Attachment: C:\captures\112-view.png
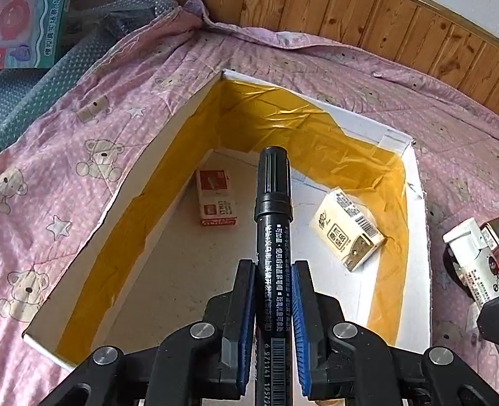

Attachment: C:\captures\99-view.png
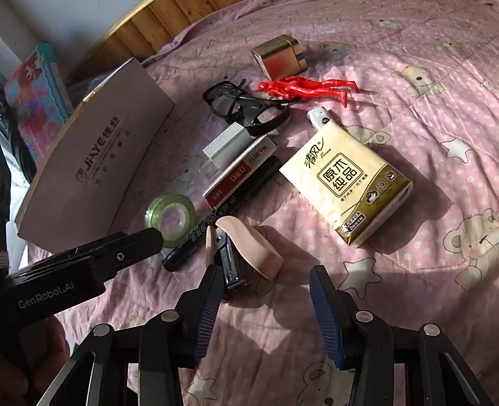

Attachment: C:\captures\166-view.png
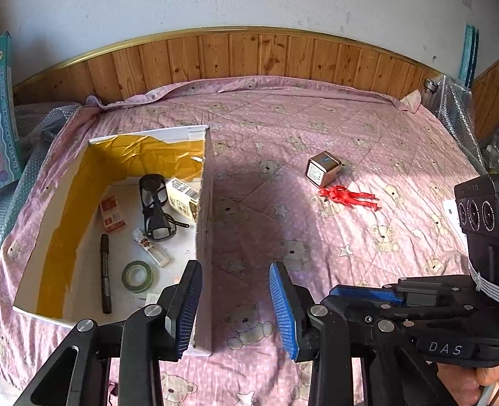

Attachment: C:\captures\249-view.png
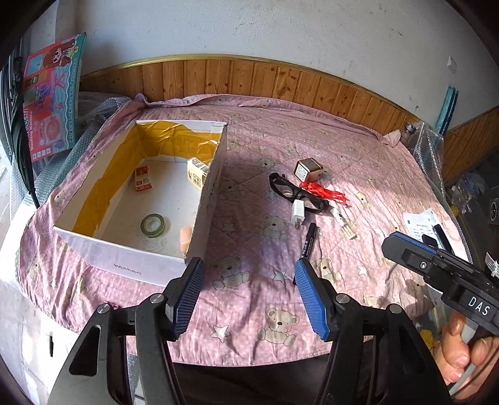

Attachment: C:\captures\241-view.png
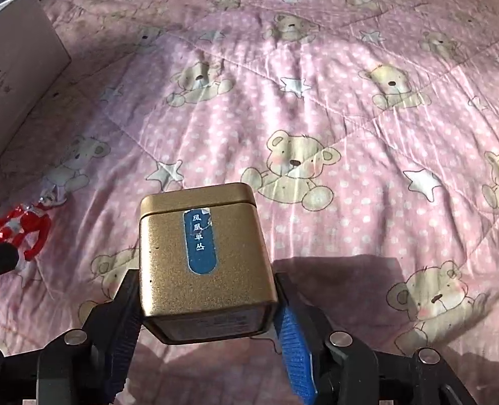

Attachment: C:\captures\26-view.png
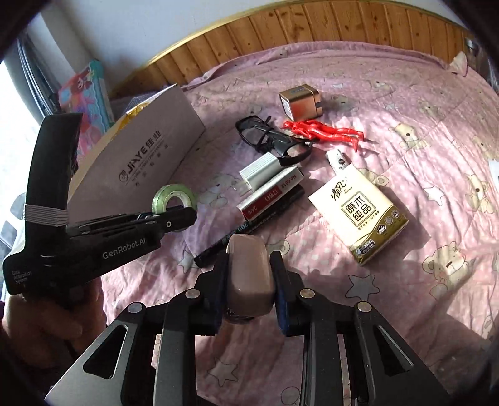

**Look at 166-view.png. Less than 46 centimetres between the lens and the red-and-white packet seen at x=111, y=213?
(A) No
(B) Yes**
(B)

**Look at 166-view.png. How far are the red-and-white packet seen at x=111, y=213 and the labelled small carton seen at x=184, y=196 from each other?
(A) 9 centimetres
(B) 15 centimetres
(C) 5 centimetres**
(B)

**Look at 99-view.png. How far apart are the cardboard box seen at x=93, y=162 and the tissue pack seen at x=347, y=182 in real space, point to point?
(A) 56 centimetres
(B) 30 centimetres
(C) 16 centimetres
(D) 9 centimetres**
(B)

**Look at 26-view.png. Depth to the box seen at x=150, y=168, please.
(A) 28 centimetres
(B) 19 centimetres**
(A)

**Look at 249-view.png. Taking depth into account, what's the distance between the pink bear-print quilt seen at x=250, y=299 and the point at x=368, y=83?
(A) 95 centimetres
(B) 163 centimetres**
(A)

